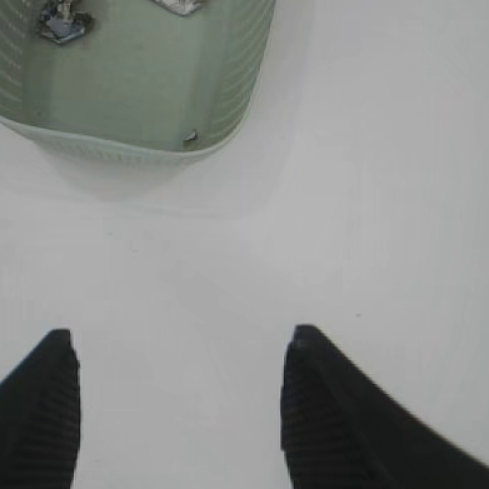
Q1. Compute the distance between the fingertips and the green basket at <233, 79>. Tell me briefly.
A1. About 29.2 cm.

